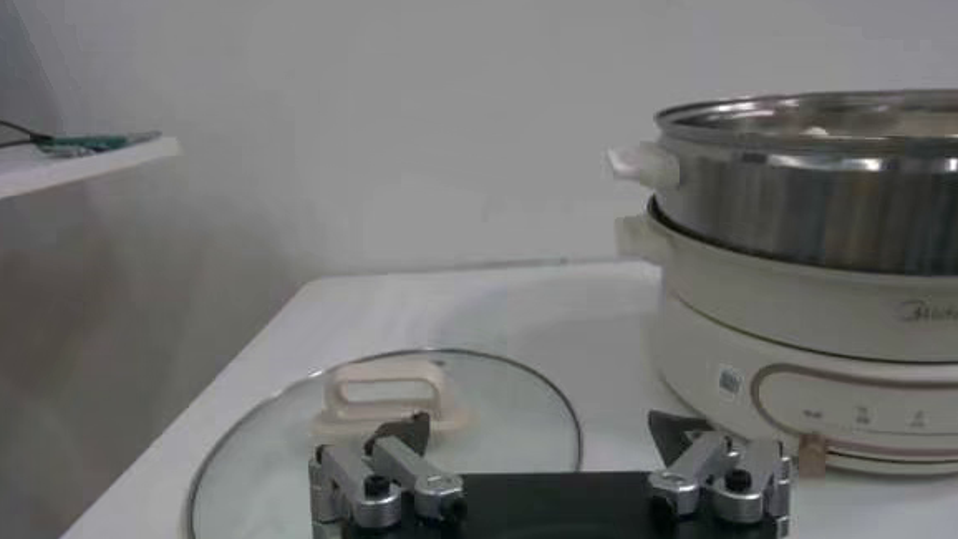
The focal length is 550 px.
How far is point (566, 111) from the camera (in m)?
0.677
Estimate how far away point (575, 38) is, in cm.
64.3
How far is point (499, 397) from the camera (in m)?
0.465
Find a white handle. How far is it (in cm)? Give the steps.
Position in the image: (645, 165)
Opposite edges: (610, 165), (678, 165)
Size in the image = 678 - 610 = 68 px
Actual size: about 4.8 cm
Depth = focal length * actual size / size in the image = 550 * 4.8 / 68 = 38.8 cm
